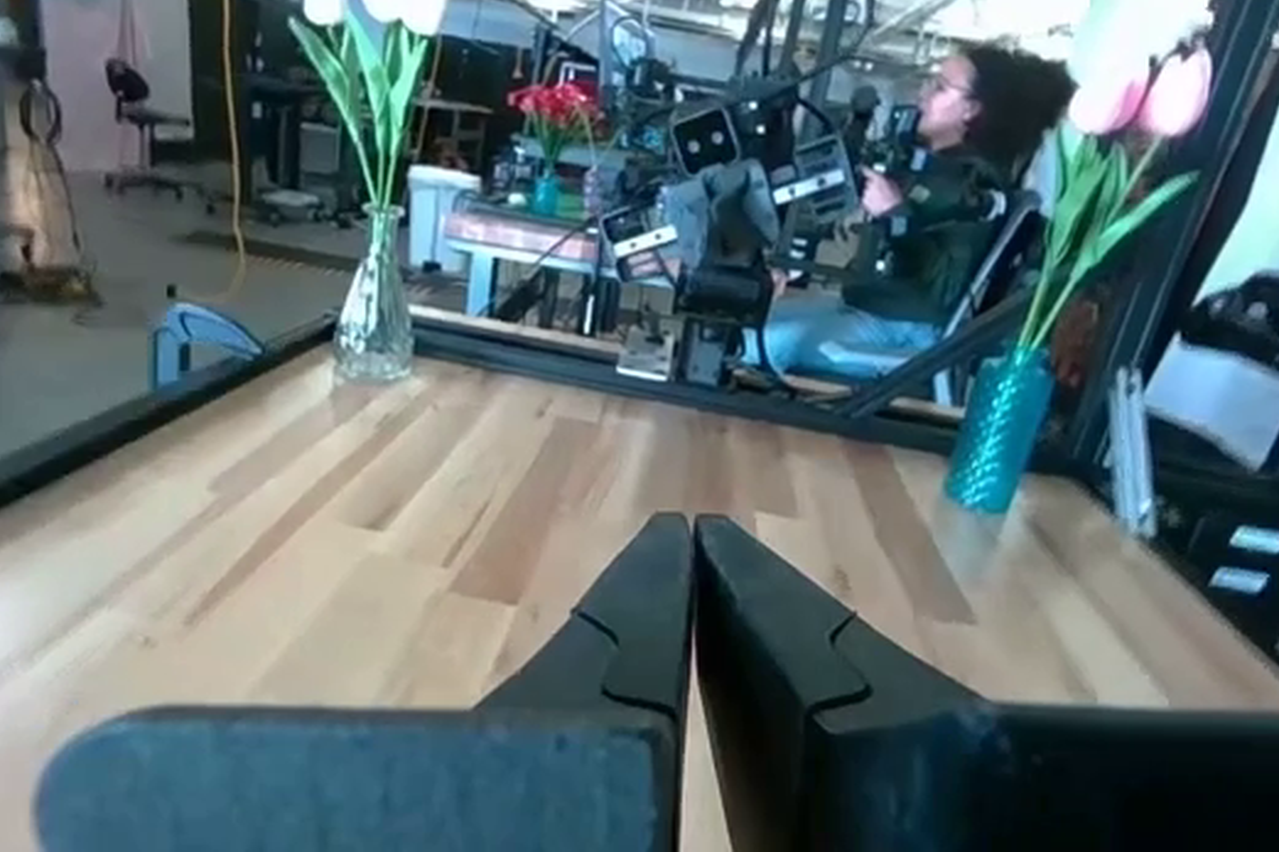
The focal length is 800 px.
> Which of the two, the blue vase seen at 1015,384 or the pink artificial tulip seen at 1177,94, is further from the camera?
blue vase
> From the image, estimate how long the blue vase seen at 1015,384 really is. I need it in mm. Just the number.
132
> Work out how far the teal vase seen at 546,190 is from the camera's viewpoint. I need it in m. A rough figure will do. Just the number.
2.14
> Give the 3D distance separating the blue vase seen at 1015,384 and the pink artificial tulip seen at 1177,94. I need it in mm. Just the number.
217
